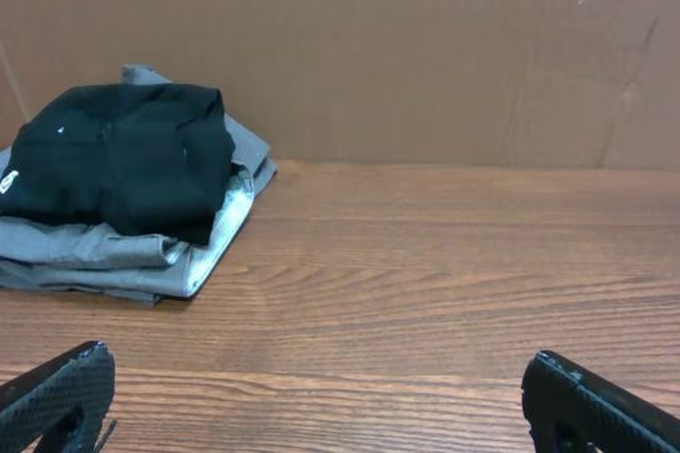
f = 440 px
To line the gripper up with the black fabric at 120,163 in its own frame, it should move 17.5 cm left and 5.4 cm down.
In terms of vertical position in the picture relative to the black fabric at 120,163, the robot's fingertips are further down.
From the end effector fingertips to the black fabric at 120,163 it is 33.9 cm.
